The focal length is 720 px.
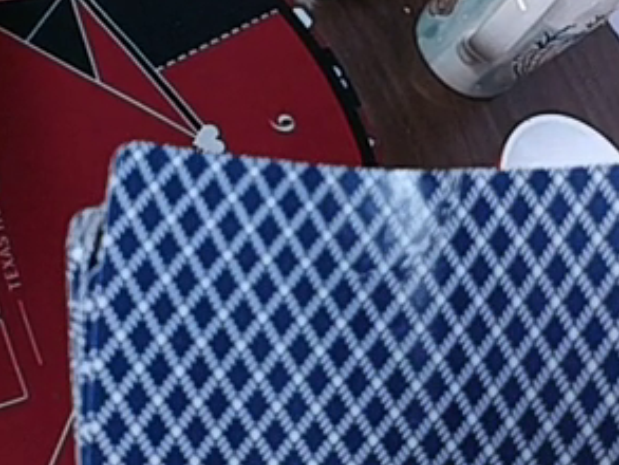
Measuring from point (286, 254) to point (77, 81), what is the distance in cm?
29.8

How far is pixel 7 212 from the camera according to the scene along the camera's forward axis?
297 millimetres

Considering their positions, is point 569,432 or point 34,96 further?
point 34,96

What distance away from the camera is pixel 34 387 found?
0.277m

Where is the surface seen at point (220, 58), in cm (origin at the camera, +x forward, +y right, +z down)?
(37.2, -4.8, -9.2)

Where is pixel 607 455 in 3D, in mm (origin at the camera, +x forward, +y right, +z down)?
(63, 29, 22)

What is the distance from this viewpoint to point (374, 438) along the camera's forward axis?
66 millimetres

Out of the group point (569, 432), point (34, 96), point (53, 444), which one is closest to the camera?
point (569, 432)

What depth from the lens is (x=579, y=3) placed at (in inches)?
13.33

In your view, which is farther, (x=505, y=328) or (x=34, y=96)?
(x=34, y=96)

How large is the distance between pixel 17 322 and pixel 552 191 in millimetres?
265

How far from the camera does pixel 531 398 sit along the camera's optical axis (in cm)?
6.5

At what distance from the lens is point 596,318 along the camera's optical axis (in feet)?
0.212

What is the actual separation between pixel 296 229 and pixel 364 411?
0.060 feet

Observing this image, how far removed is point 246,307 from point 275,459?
1.5cm

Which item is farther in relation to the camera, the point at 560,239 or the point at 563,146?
the point at 563,146

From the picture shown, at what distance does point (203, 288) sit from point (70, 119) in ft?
0.929

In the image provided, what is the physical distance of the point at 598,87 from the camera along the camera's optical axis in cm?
50.9

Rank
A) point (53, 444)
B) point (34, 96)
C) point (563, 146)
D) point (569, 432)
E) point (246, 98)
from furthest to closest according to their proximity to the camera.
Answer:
point (563, 146) → point (246, 98) → point (34, 96) → point (53, 444) → point (569, 432)

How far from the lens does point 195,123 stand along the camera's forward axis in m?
0.352

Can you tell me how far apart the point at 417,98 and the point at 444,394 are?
37.3 cm

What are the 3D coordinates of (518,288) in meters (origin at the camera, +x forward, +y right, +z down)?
(0.066, 0.020, 0.005)

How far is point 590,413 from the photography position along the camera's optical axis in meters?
0.064
